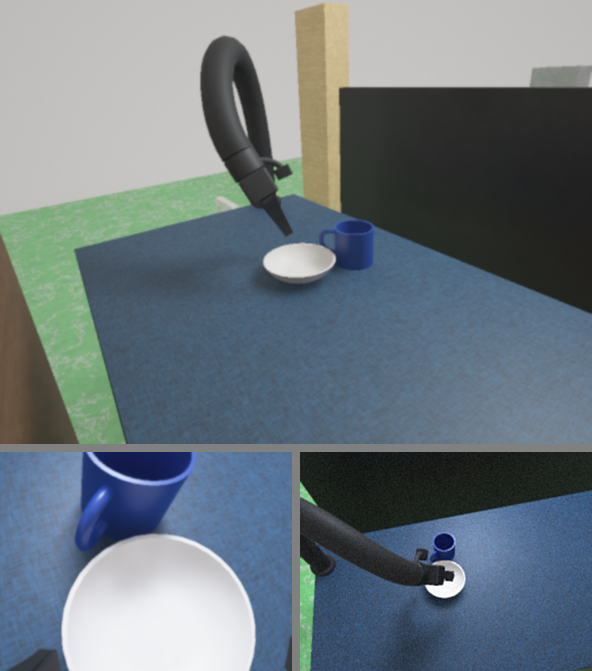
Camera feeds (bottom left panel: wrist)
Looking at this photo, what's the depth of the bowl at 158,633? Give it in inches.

7.3 inches

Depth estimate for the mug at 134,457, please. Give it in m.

0.215 meters

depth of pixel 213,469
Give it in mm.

278 millimeters

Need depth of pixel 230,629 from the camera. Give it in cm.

18.6 centimeters

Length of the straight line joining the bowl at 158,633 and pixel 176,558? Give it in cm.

6.3 centimeters

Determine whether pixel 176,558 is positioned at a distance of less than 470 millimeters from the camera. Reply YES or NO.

YES

